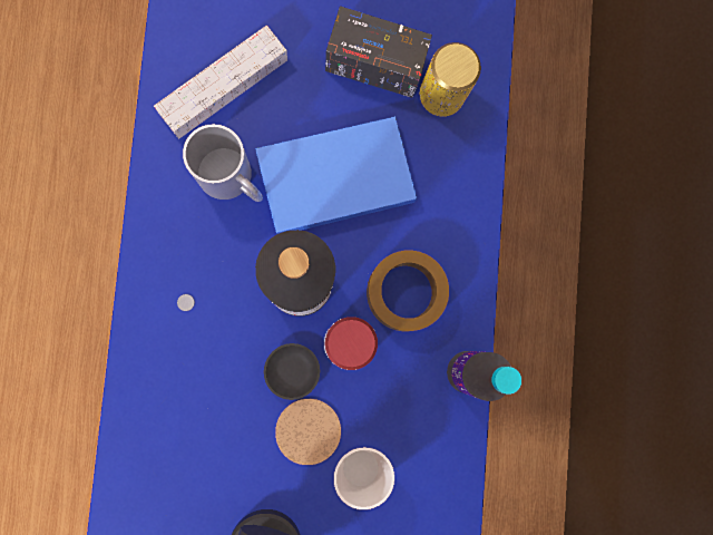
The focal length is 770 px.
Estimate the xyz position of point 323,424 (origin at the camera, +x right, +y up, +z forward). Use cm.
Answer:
(-4.5, -21.5, 105.7)

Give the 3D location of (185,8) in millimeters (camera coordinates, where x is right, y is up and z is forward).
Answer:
(-244, 370, 1107)

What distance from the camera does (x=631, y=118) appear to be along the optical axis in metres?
1.50

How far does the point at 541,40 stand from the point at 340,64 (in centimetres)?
89.9

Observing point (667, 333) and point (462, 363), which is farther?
point (667, 333)

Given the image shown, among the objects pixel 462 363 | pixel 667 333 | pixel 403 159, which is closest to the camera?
pixel 462 363

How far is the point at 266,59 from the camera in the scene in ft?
3.49

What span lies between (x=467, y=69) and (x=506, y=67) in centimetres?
15.6

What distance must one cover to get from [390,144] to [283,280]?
35.4cm

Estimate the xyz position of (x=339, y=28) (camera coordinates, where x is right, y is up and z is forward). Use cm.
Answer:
(-2.3, 32.1, 103.2)

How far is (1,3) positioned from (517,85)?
3.850 feet

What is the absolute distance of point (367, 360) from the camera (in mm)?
951

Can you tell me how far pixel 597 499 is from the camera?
4.943ft

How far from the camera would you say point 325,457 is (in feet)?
3.45

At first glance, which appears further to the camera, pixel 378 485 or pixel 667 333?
pixel 667 333

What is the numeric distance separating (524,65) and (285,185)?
947 mm

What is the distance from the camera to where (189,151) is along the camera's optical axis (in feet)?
3.27

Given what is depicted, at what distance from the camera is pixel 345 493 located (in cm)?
99.7

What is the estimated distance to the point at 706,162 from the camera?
1.18m

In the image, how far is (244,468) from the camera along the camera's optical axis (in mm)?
1050

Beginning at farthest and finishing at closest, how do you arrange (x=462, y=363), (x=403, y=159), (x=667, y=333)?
1. (x=667, y=333)
2. (x=403, y=159)
3. (x=462, y=363)

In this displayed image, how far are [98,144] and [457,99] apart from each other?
0.98 m
